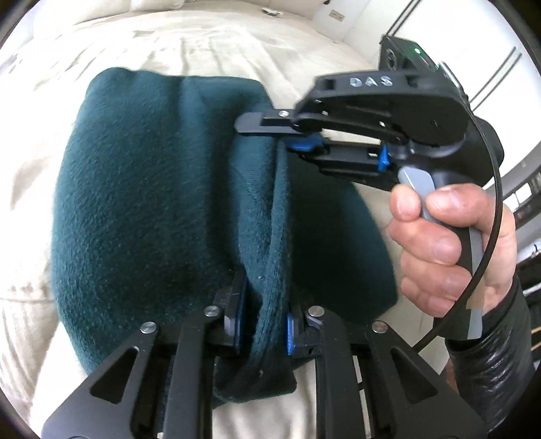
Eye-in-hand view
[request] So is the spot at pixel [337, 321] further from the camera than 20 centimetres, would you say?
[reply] nope
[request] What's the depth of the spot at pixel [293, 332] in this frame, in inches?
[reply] 2.8 inches
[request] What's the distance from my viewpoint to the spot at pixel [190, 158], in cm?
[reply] 13.8 centimetres
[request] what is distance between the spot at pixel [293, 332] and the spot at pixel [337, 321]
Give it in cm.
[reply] 1.8 centimetres
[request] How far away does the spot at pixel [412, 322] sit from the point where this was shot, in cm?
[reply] 19.4 centimetres
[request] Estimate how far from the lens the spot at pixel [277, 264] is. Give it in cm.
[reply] 9.3 centimetres
